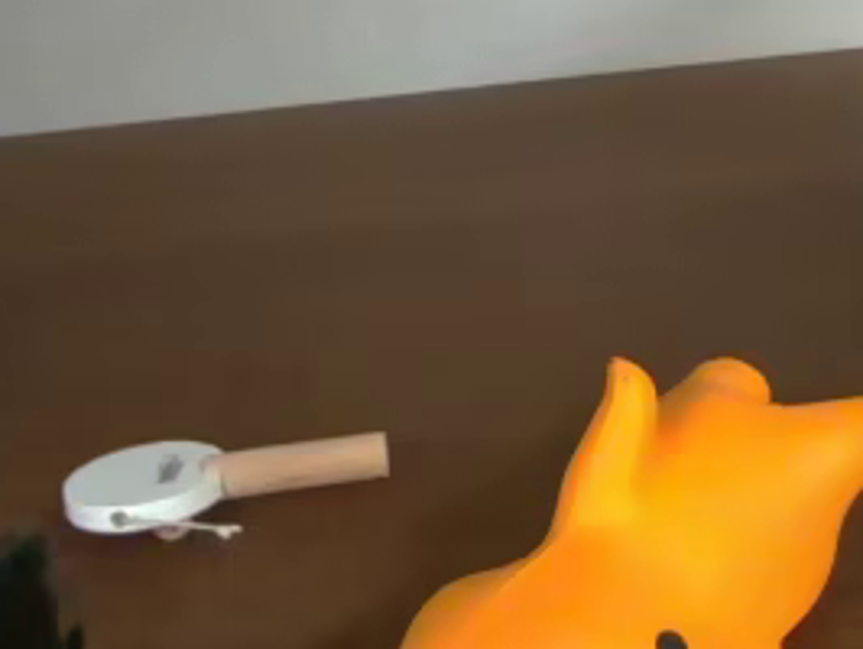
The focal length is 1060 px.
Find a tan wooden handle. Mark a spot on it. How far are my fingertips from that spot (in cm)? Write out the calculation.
Where the fingertips would meet: pixel (571, 583), depth ~ 9.5 cm
Tan wooden handle: pixel (329, 462), depth ~ 34.0 cm
Forward = object depth - fingertip depth = 34.0 - 9.5 = 24.5 cm
Right of the fingertips ~ -8.1 cm
Down from the fingertips ~ 4.8 cm
Distance = sqrt(forward**2 + right**2 + down**2) = sqrt(24.5**2 + (-8.1)**2 + 4.8**2) = 26.2 cm
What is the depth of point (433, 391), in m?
0.39
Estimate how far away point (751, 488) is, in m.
0.26
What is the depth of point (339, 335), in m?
0.42
